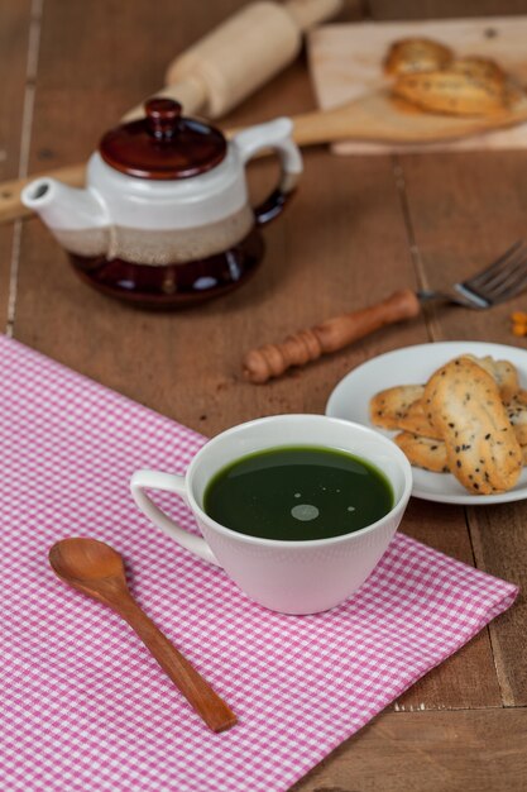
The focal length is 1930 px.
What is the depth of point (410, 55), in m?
1.29
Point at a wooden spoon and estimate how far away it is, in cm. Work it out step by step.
Pixel: (115, 594)
Edge pixels: (65, 540), (229, 728)
Size in pixels = sqrt((229 - 65)**2 + (728 - 540)**2) = 249 px
Actual size ~ 11.0 cm
Depth = focal length * actual size / size in pixels = 1930 * 11.0 / 249 = 85.3 cm
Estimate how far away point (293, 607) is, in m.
0.83
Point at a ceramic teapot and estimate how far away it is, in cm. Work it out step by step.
Pixel: (168, 206)
Edge pixels: (57, 239), (300, 168)
Size in pixels = sqrt((300 - 57)**2 + (239 - 168)**2) = 253 px
Actual size ~ 13.7 cm
Depth = focal length * actual size / size in pixels = 1930 * 13.7 / 253 = 104.5 cm
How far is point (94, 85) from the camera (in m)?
1.36
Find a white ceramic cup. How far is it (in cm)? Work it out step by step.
Pixel: (274, 557)
Edge pixels: (135, 501), (398, 524)
Size in pixels = sqrt((398 - 135)**2 + (524 - 501)**2) = 264 px
Actual size ~ 11.2 cm
Depth = focal length * actual size / size in pixels = 1930 * 11.2 / 264 = 81.9 cm
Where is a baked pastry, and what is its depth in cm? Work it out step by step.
Pixel: (473, 426)
Edge pixels: (448, 363), (499, 491)
Size in pixels = sqrt((499 - 448)**2 + (491 - 363)**2) = 138 px
Actual size ~ 6.4 cm
Depth = focal length * actual size / size in pixels = 1930 * 6.4 / 138 = 89.5 cm
